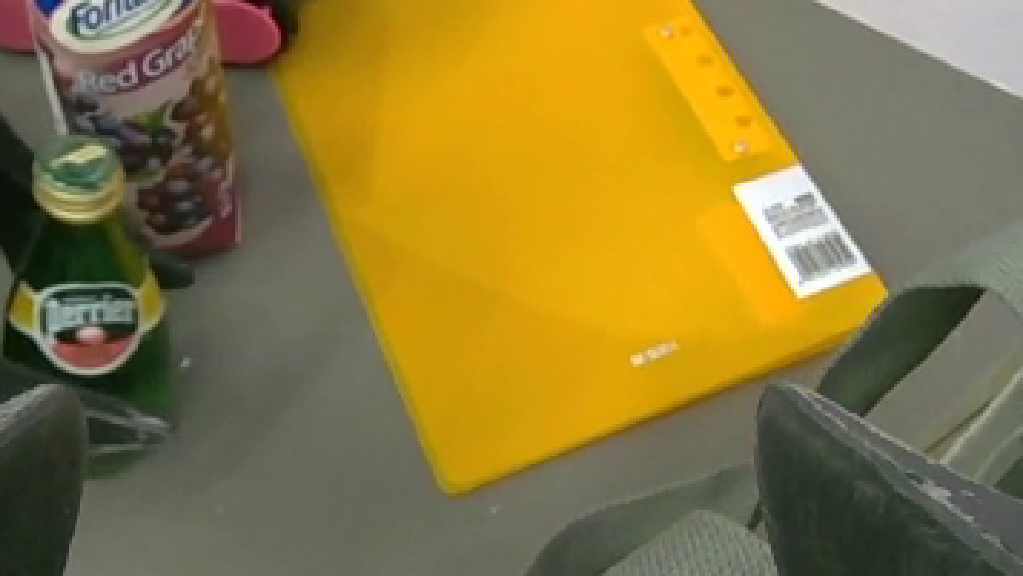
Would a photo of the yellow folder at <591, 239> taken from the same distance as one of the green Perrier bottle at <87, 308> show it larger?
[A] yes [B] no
A
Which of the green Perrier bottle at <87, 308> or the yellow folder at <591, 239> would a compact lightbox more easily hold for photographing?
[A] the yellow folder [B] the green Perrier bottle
B
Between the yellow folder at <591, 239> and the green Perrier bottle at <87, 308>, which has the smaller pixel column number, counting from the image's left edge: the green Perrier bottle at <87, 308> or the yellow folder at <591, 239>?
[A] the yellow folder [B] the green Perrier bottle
B
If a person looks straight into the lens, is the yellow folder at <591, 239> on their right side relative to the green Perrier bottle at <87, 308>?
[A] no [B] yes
A
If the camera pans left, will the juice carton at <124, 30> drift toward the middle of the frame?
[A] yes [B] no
A
